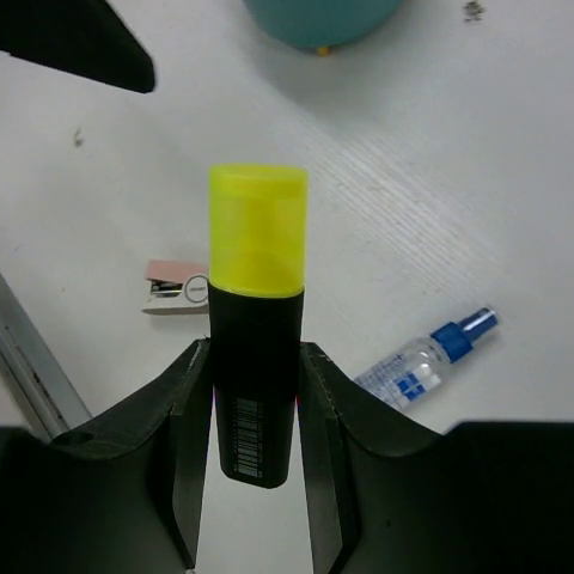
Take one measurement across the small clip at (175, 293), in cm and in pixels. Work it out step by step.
Actual size ≈ 3.9 cm
Edges: (175, 262), (175, 313)
Size in pixels = 313 − 262 = 51 px
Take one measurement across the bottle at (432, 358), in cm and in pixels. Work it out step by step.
Actual size ≈ 2.9 cm
Edges: (419, 338), (445, 377)
Size in pixels = √((445 − 419)² + (377 − 338)²) = 47 px
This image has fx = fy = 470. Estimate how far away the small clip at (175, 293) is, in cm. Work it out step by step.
Depth = focal length × actual size ÷ size in pixels = 470 × 3.9 ÷ 51 = 35.9 cm
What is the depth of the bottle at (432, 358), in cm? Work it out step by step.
Depth = focal length × actual size ÷ size in pixels = 470 × 2.9 ÷ 47 = 29.0 cm
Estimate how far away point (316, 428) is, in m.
0.079
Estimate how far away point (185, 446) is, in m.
0.068
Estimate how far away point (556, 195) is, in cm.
31.1
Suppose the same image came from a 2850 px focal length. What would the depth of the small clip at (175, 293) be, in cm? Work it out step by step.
Depth = focal length × actual size ÷ size in pixels = 2850 × 3.9 ÷ 51 = 217.9 cm
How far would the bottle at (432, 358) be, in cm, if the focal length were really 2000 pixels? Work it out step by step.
Depth = focal length × actual size ÷ size in pixels = 2000 × 2.9 ÷ 47 = 123.4 cm
